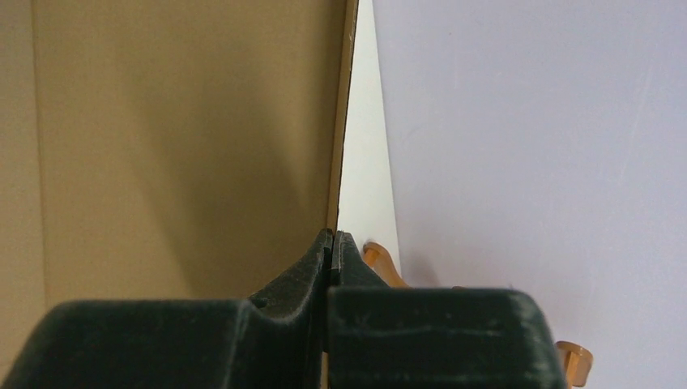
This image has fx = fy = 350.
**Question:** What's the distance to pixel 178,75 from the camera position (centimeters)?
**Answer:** That's 18.4 cm.

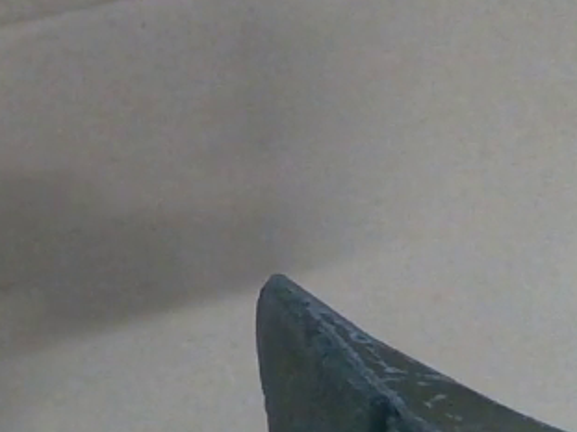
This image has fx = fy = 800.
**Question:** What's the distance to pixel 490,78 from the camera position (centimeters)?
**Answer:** That's 18.2 cm.

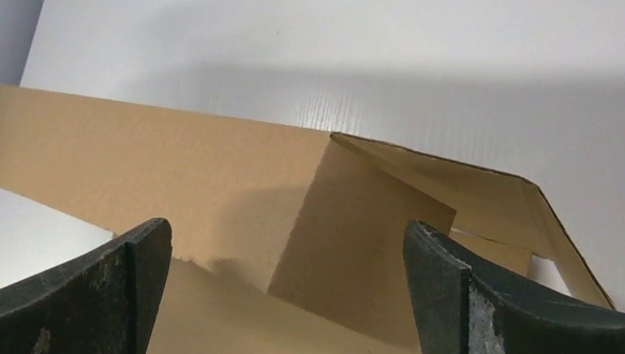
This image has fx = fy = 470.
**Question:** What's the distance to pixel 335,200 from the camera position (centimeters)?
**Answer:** That's 16.2 cm.

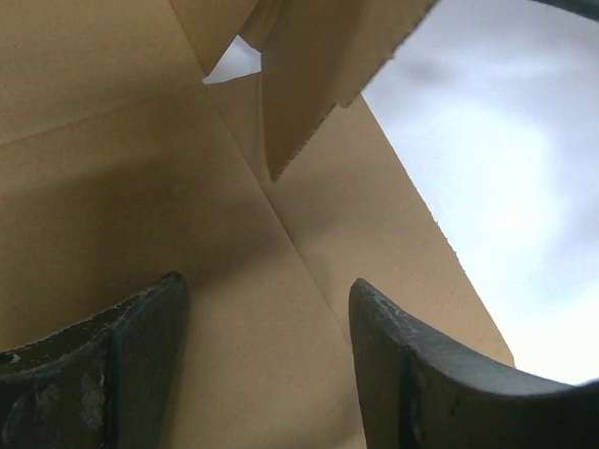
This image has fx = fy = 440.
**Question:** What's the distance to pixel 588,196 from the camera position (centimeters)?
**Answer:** That's 25.7 cm.

